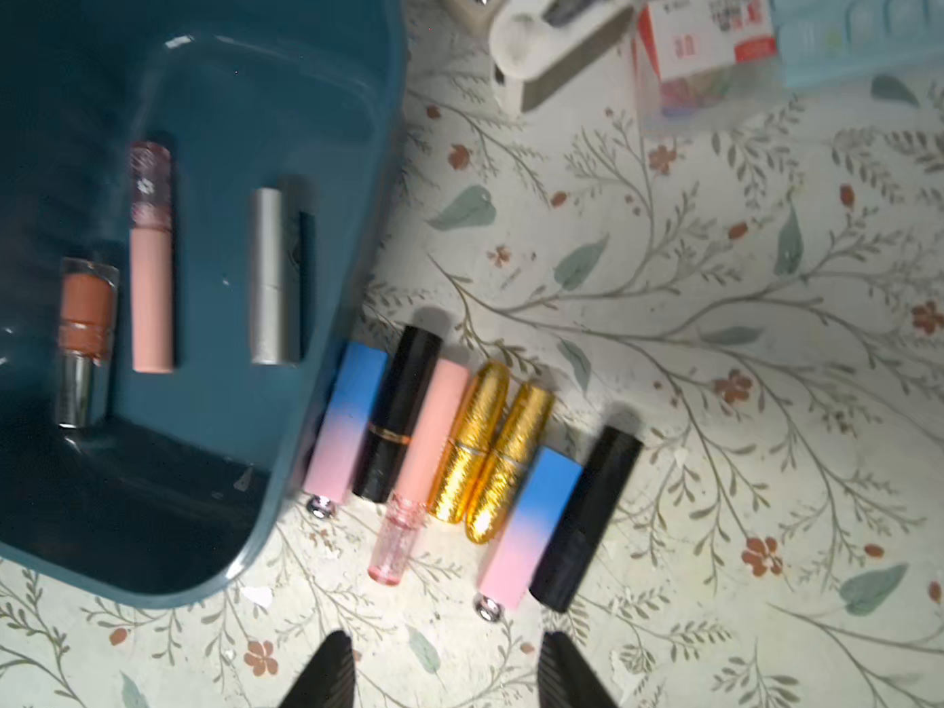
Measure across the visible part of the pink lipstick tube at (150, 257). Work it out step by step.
True span ≈ 10.4 cm
Endpoints: (149, 142), (152, 372)
Span in the image = √((152 - 149)² + (372 - 142)²) = 230 px
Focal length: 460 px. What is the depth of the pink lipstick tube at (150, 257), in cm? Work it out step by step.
Depth = focal length · true span / span in the image = 460 · 10.4 / 230 = 20.8 cm
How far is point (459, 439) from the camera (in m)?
0.21
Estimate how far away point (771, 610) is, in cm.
21.6
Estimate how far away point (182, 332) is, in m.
0.23
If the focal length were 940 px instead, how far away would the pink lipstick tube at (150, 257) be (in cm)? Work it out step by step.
Depth = focal length · true span / span in the image = 940 · 10.4 / 230 = 42.5 cm
